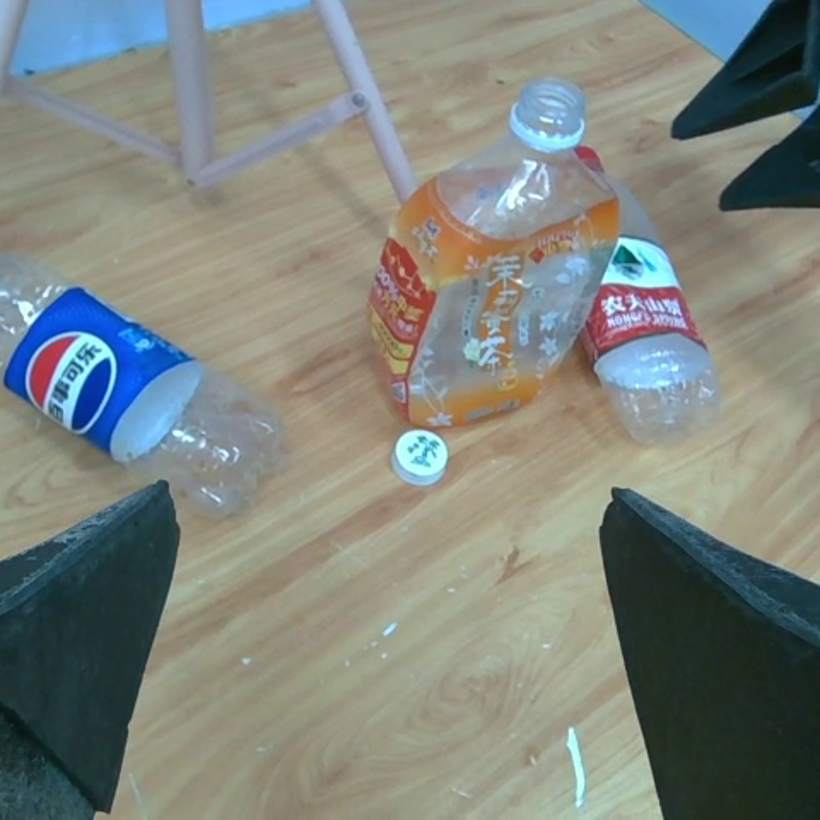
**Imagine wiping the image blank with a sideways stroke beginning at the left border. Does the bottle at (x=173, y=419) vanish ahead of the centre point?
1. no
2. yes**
2. yes

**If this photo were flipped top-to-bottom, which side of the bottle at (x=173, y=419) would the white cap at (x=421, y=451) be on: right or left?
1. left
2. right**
2. right

